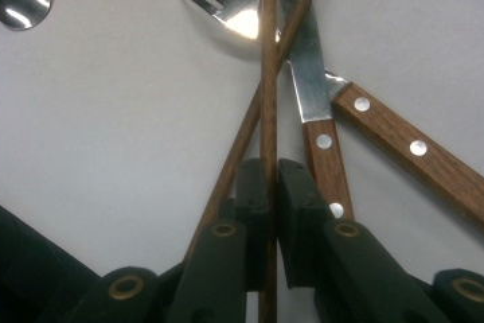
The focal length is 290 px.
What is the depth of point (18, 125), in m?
0.158
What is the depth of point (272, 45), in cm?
10.7
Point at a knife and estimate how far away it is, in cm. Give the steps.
Pixel: (305, 54)
Endpoints: (301, 117), (331, 111)
Size in the image = sqrt((331 - 301)^2 + (117 - 111)^2) = 31 px
Real size: about 1.3 cm
Distance = focal length * real size / size in the image = 290 * 1.3 / 31 = 12.2 cm
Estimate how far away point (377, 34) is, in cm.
13.4
